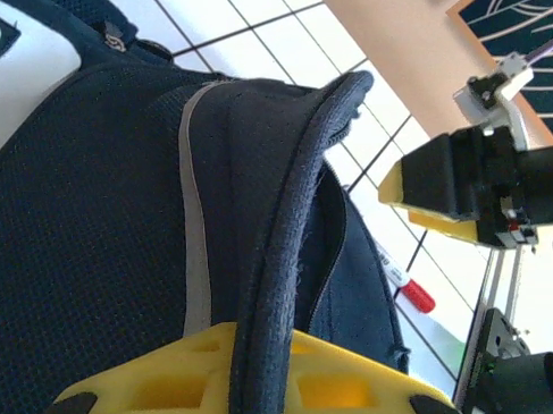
depth from camera for pixel x=88, y=370 Answer: 124 mm
Give me the range from the camera to pixel x=484, y=59. Answer: 619 mm
Judging by depth only, is pixel x=536, y=68 nearer to the viewer than pixel x=47, y=199? (Y/N) Answer: N
Determine whether pixel x=442, y=56 or pixel x=102, y=158 is closer to the camera. Answer: Pixel x=102, y=158
For this image, determine the depth of pixel x=271, y=289. Answer: 64 mm
